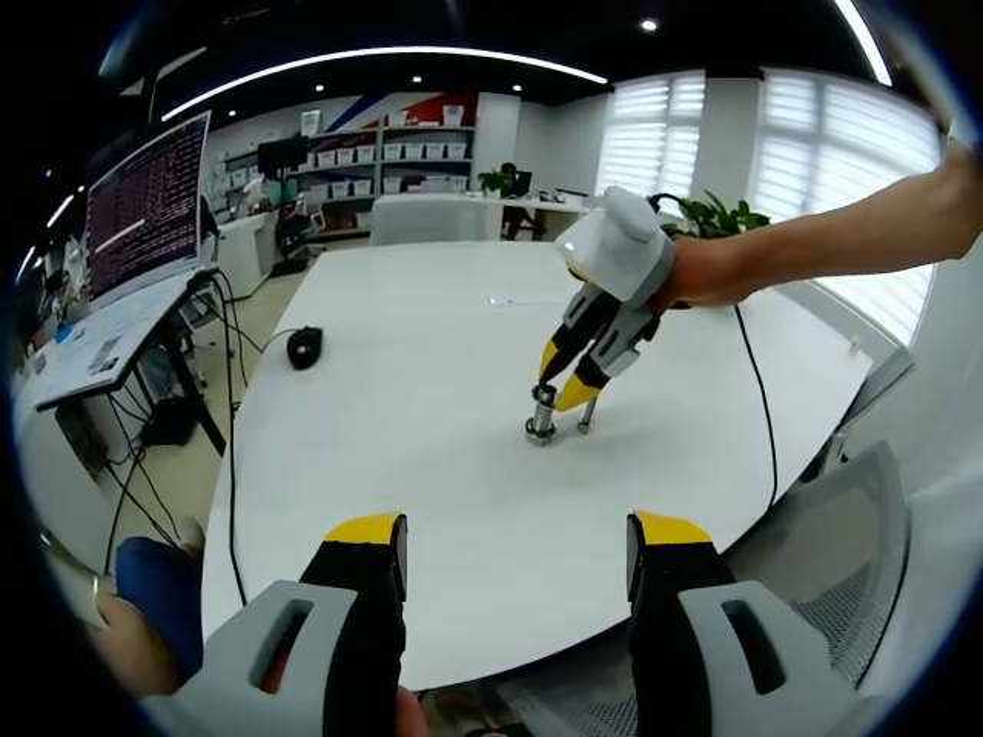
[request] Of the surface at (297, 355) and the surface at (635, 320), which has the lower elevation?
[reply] surface at (297, 355)
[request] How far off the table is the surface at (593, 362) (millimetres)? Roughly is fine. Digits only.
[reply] 120
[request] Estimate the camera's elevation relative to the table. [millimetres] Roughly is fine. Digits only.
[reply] 266
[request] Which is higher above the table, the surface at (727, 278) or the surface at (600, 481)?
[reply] surface at (727, 278)
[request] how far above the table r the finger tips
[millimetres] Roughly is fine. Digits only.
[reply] 152
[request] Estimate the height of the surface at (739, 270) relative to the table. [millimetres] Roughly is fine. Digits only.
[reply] 235
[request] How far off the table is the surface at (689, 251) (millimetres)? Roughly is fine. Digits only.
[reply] 234
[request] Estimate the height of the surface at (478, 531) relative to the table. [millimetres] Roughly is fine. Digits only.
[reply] 0
